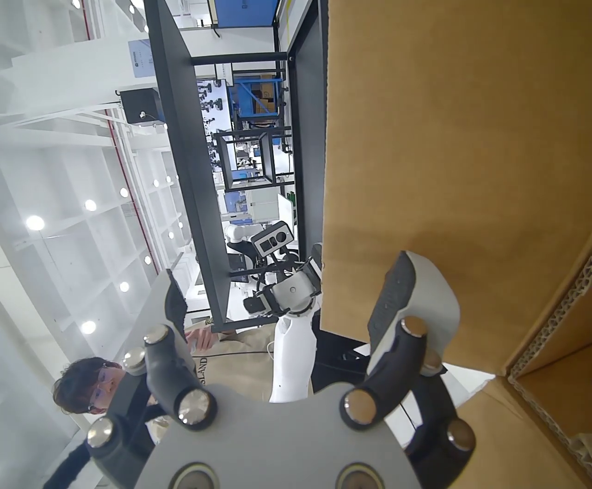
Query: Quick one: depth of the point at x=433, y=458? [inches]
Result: Somewhere near 2.2 inches.
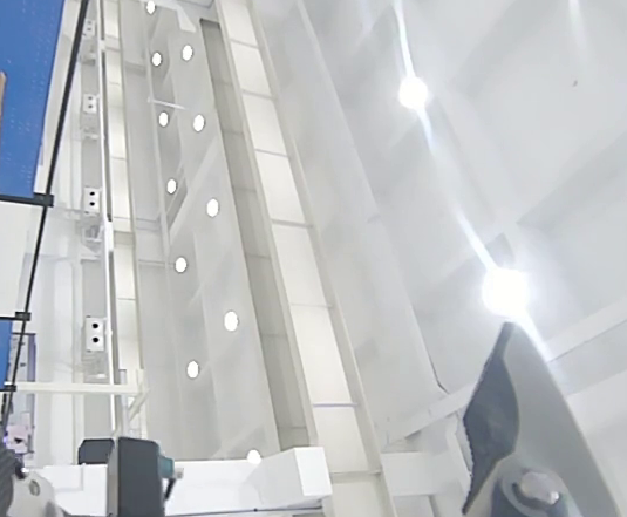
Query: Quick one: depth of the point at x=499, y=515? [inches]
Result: Somewhere near 3.2 inches.
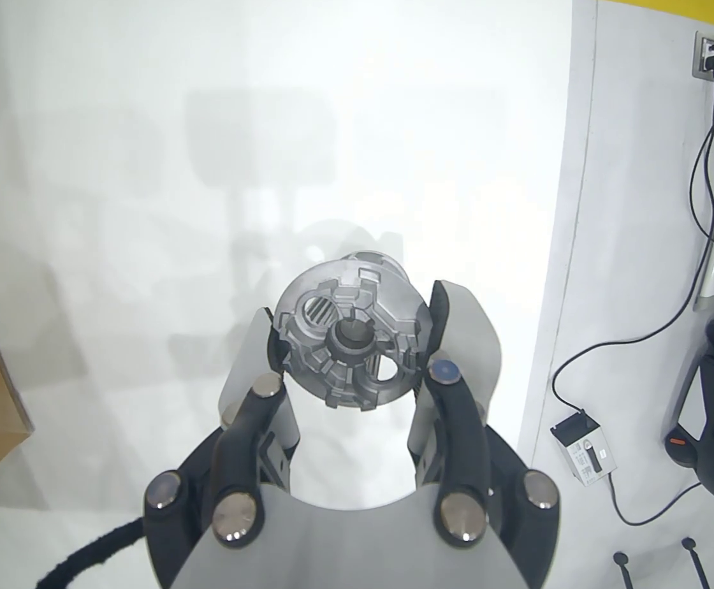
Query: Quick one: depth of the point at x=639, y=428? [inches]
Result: Somewhere near 37.3 inches.
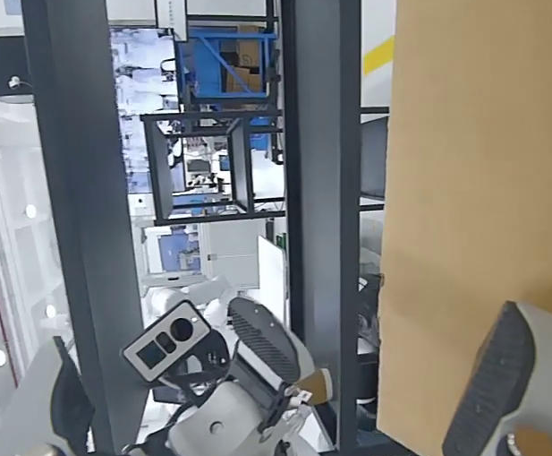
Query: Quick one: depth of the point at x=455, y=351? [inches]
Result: Somewhere near 5.0 inches.
